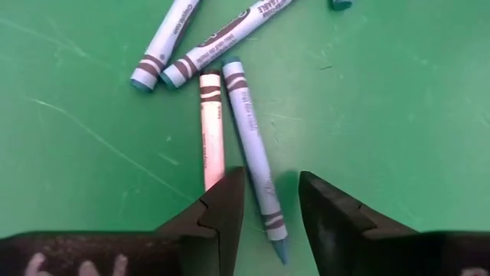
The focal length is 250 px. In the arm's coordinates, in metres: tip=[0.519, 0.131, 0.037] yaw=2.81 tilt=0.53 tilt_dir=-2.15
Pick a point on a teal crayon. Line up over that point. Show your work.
Teal crayon: pixel (254, 156)
Where the gripper would land: (270, 181)
Offset right in the picture ≈ -0.008 m
Offset up in the picture ≈ 0.010 m
Picture right, in the arm's axes = (cos(yaw), sin(yaw)) = (cos(2.81), sin(2.81)) = (-0.946, 0.326)
Picture up, in the arm's axes = (-sin(yaw), cos(yaw)) = (-0.326, -0.946)
Move = offset right × picture right + offset up × picture up = -0.008 × (-0.946, 0.326) + 0.010 × (-0.326, -0.946) = (0.004, -0.012) m
Goal = tip + move = (0.519, 0.131) + (0.004, -0.012) = (0.523, 0.119) m
Length of the move = √(0.004² + (-0.012)²) = 0.013 m
Lined up before the move (within 0.02 m)? 0.013 < 0.02, so yes
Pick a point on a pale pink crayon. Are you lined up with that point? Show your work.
Pale pink crayon: pixel (210, 128)
Where the gripper would land: (270, 181)
Offset right in the picture ≈ -0.026 m
Offset up in the picture ≈ 0.022 m
Picture right, in the arm's axes = (cos(yaw), sin(yaw)) = (cos(2.81), sin(2.81)) = (-0.946, 0.326)
Picture up, in the arm's axes = (-sin(yaw), cos(yaw)) = (-0.326, -0.946)
Move = offset right × picture right + offset up × picture up = -0.026 × (-0.946, 0.326) + 0.022 × (-0.326, -0.946) = (0.017, -0.029) m
Goal = tip + move = (0.519, 0.131) + (0.017, -0.029) = (0.536, 0.102) m
Length of the move = √(0.017² + (-0.029)²) = 0.034 m
Lined up (within 0.02 m)? 0.034 ≥ 0.02, so no
